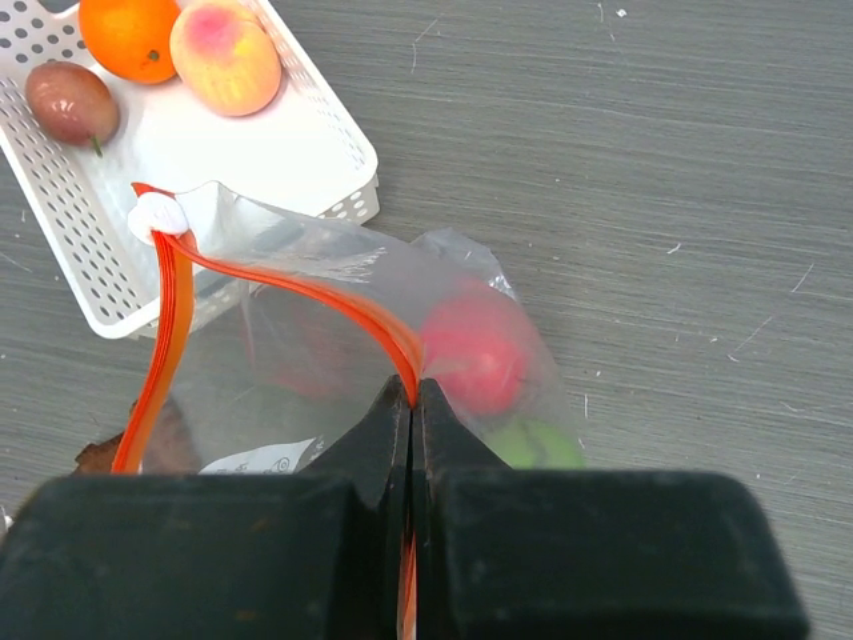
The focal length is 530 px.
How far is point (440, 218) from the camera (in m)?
0.409
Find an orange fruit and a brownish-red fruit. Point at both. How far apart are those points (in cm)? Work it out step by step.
Orange fruit: pixel (125, 34), depth ≈ 39.2 cm
Brownish-red fruit: pixel (75, 107), depth ≈ 39.8 cm
Gap in the image plane ≈ 6.8 cm
Depth gap = 39.8 - 39.2 = 0.6 cm
Straight-line distance = √(gap in the image plane² + depth gap²) = √(6.8² + 0.6²) = 6.8 cm
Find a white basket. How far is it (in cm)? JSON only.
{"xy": [300, 156], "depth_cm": 42.6}
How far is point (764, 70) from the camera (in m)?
0.416
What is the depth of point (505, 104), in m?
0.426
